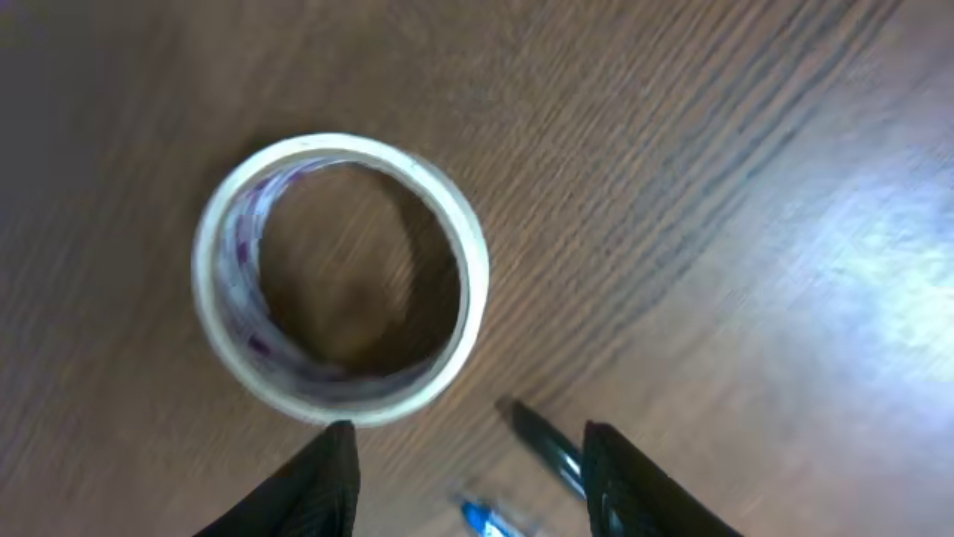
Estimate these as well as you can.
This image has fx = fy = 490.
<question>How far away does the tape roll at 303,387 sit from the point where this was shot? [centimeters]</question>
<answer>16.0</answer>
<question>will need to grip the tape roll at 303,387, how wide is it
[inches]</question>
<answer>3.6</answer>
